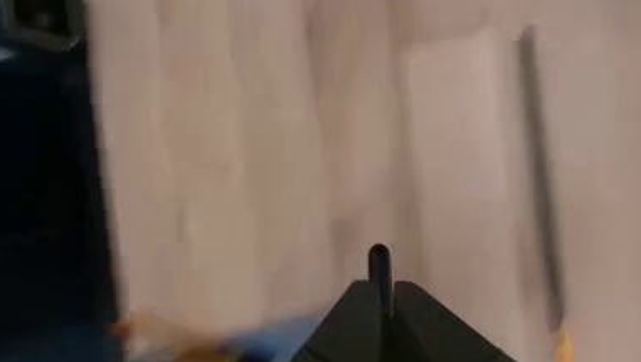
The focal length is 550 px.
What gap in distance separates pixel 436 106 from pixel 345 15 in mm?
67

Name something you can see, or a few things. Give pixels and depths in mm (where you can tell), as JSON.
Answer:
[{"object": "brush", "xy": [381, 263]}, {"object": "table", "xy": [455, 159], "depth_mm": 257}]

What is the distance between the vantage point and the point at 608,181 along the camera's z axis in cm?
22.8

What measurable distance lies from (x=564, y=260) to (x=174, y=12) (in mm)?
251

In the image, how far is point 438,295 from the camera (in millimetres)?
261

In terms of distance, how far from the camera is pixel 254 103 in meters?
0.303

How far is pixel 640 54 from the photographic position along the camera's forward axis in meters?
0.223

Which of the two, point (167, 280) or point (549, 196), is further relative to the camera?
point (167, 280)

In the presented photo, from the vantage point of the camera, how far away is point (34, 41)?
321mm

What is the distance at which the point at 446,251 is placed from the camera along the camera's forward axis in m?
0.259

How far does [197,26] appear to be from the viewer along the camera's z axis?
31.9 centimetres

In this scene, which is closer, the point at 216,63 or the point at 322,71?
the point at 322,71

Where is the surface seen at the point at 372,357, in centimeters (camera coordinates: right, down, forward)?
(0.7, 2.3, 7.1)

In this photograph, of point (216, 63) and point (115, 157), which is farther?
point (115, 157)

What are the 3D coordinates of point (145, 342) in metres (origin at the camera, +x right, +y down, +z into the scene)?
(-0.110, 0.102, 0.341)

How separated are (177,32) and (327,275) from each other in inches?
6.51

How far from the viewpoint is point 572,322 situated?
235 mm
